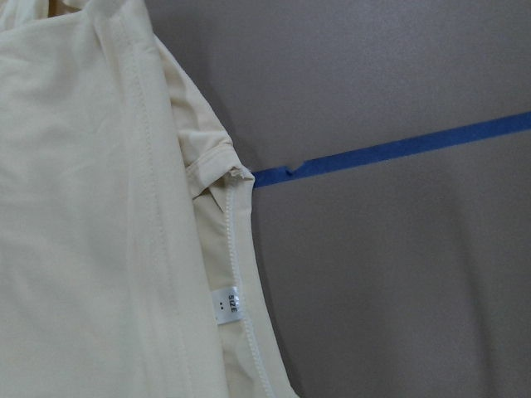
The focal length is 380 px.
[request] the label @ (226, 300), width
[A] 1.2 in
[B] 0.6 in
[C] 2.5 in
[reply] B
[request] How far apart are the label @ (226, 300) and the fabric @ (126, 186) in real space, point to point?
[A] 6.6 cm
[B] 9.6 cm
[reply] B
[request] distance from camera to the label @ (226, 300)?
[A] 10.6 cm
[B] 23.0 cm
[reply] B
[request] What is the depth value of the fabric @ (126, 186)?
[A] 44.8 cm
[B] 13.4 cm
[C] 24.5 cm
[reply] C
